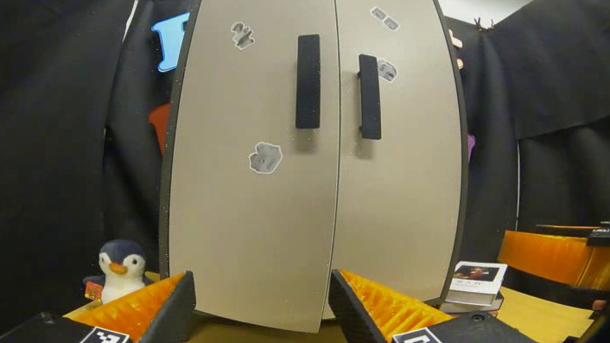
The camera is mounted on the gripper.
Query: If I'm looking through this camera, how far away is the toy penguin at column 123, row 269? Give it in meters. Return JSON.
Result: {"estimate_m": 0.459}
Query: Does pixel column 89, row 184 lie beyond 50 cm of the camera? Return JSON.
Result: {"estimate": true}
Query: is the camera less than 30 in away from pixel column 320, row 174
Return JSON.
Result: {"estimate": true}
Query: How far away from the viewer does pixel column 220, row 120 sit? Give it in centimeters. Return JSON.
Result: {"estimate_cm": 40.7}
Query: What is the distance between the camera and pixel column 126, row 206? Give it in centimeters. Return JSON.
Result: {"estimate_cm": 99.7}
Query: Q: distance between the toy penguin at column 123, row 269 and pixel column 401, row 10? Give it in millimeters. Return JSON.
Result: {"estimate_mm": 810}
